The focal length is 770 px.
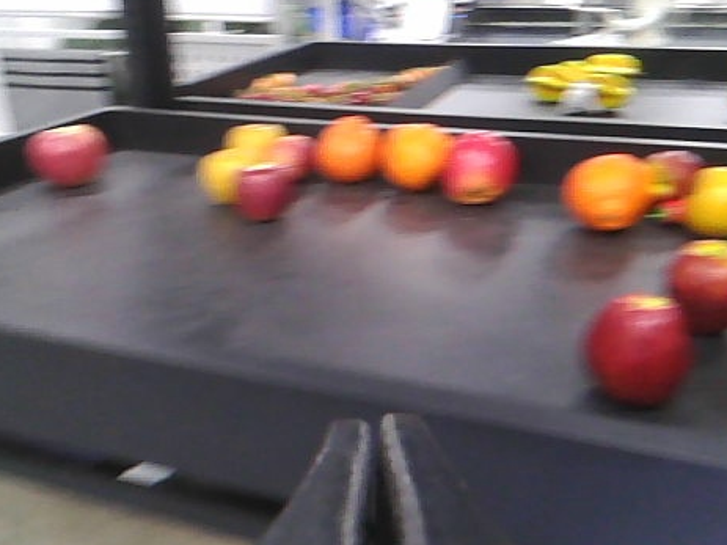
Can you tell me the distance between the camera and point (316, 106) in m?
1.339

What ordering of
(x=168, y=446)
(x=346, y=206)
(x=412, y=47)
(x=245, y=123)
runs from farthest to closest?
(x=412, y=47), (x=245, y=123), (x=346, y=206), (x=168, y=446)

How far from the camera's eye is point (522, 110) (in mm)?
1567

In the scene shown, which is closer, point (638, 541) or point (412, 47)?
point (638, 541)

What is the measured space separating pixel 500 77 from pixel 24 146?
1.126 m

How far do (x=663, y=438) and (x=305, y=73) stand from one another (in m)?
1.741

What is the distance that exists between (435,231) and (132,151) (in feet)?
2.133

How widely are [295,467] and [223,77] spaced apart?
4.260ft

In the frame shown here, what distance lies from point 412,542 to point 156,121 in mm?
1334

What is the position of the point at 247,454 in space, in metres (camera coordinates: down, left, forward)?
(0.129, 0.082, 0.553)

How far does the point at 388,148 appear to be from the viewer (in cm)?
110.0

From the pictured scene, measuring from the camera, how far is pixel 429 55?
196.7 centimetres

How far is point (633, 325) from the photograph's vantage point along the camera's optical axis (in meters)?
0.561

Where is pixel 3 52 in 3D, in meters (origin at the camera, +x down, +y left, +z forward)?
(-0.661, 1.080, 2.377)

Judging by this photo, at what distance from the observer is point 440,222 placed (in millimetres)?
988

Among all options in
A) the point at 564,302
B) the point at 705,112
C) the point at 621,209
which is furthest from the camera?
the point at 705,112

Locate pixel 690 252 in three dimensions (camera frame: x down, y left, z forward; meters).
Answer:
(-0.018, -0.285, 0.680)

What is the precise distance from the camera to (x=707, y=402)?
593 mm

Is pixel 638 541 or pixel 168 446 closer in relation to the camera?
pixel 638 541

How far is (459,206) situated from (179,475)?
58.2 centimetres

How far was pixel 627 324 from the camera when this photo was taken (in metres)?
0.564

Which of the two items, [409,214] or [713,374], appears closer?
[713,374]

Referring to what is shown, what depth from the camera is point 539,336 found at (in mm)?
698
